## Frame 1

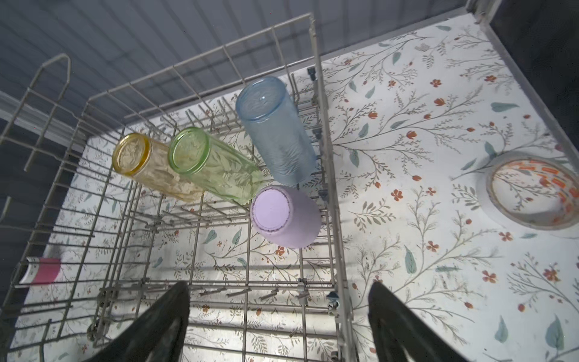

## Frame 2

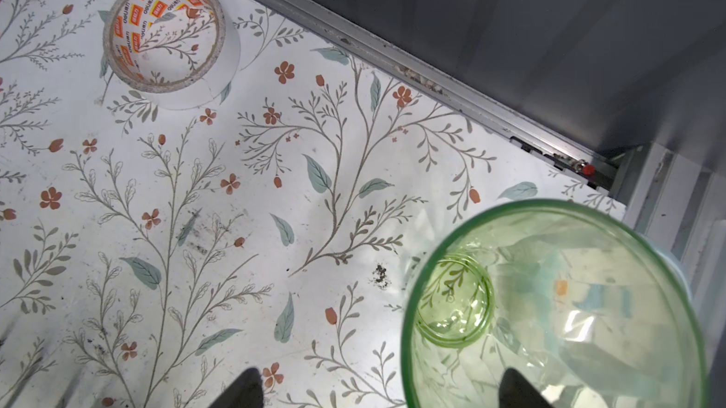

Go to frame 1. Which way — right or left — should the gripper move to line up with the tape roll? Right
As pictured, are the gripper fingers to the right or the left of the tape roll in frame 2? Right
